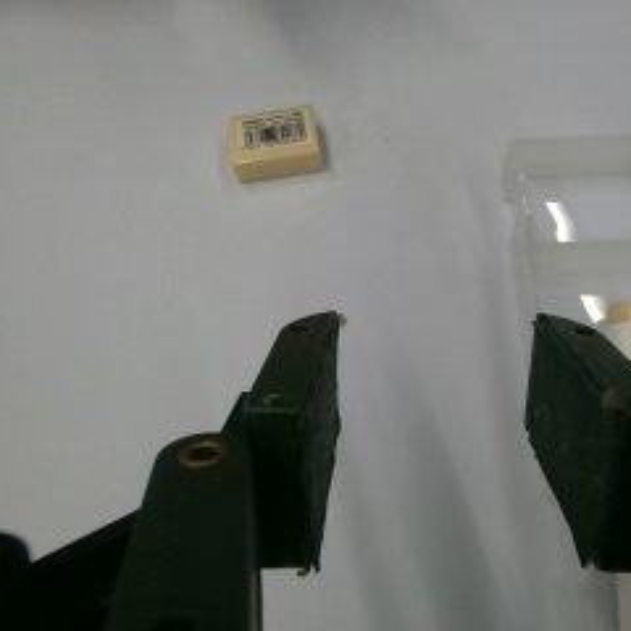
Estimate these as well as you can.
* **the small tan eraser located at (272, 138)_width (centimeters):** 3
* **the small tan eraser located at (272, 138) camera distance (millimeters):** 208
